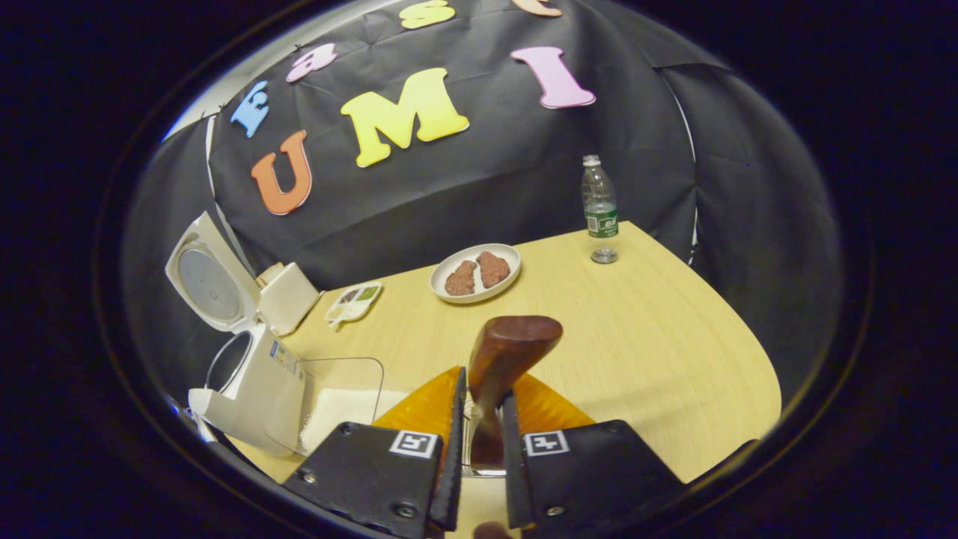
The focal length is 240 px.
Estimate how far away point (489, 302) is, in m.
0.441
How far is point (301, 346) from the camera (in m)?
0.479
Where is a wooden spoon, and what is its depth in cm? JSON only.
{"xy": [524, 343], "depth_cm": 7.5}
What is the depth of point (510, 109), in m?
0.513
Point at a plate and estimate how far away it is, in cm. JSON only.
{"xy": [500, 249], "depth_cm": 56.2}
